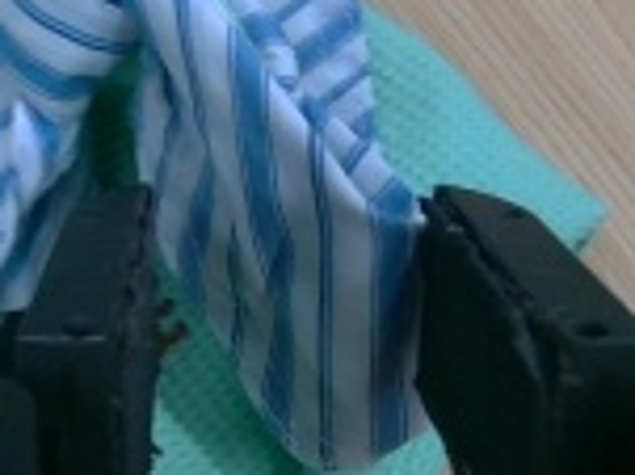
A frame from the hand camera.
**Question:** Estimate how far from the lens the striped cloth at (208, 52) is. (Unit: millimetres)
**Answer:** 94

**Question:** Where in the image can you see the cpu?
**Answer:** Not visible.

